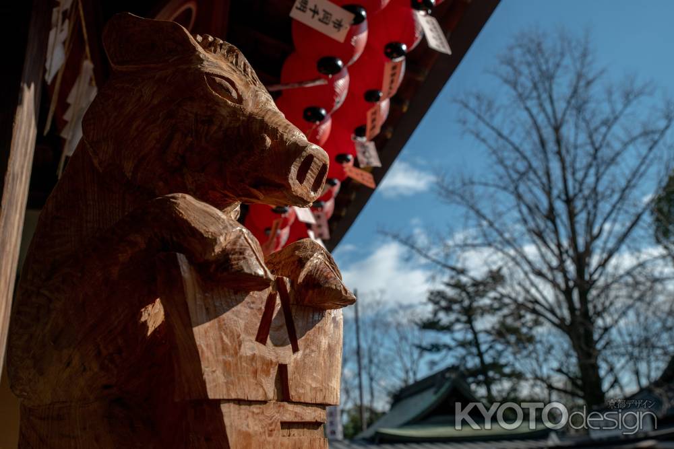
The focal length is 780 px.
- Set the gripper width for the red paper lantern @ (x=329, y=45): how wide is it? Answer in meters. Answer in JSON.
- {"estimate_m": 0.23}
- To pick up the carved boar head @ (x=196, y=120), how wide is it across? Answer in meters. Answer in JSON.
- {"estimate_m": 0.25}
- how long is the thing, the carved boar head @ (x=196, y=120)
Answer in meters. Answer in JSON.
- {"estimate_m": 0.40}
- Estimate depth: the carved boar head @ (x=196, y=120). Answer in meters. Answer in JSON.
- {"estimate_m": 1.19}
